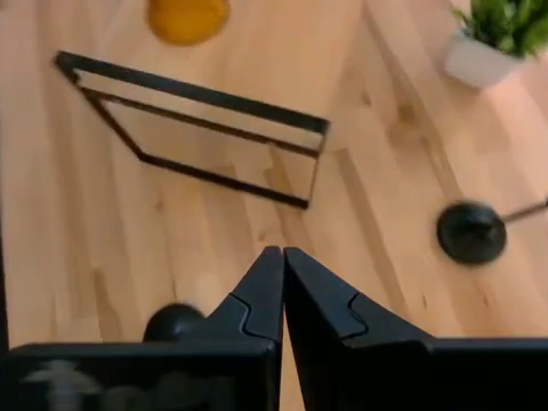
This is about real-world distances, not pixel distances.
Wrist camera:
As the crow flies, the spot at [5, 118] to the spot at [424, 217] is 0.510 metres.
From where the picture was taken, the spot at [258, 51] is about 0.288 metres away.
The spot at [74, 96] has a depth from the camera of 0.450 metres.
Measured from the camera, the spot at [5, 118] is 0.441 metres away.
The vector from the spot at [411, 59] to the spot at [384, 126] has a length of 0.097 metres.
